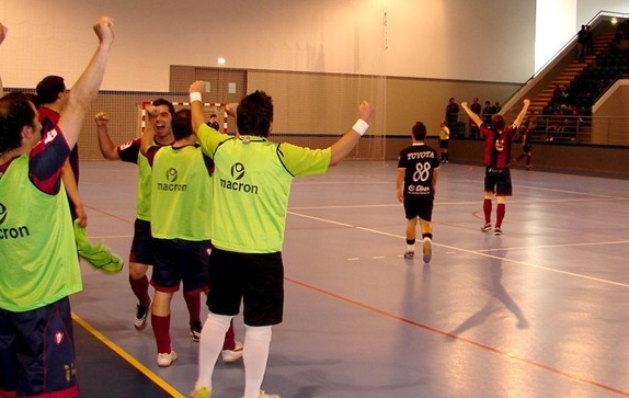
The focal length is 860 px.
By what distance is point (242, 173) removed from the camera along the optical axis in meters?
5.06

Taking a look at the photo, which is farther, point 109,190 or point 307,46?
point 307,46

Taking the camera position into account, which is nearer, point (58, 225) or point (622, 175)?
point (58, 225)

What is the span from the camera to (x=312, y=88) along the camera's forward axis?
32.0 m

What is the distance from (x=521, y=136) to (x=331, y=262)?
23312mm

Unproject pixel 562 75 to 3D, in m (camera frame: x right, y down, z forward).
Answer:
(10.69, -5.34, 36.51)

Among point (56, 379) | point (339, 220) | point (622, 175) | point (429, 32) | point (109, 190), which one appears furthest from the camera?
point (429, 32)

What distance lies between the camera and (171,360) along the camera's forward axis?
630 centimetres

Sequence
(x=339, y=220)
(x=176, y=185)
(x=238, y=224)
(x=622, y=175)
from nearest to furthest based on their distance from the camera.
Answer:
(x=238, y=224) < (x=176, y=185) < (x=339, y=220) < (x=622, y=175)

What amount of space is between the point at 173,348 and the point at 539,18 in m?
35.5

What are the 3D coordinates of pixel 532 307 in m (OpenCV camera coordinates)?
(2.14, 1.07, 8.32)

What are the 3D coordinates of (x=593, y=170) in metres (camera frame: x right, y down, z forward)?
(9.61, -0.98, 29.12)

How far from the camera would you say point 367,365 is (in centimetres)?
633

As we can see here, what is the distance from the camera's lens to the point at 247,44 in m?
30.7

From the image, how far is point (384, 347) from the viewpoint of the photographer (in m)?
6.83

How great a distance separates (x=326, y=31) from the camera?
31.9 meters

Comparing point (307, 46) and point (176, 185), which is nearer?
point (176, 185)

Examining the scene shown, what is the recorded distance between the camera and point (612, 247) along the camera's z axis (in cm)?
1225

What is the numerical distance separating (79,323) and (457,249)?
5978 mm

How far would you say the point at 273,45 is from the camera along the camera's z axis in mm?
31155

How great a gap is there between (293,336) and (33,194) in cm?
379

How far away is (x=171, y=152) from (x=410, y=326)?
2695 mm

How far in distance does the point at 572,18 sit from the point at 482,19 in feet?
20.6
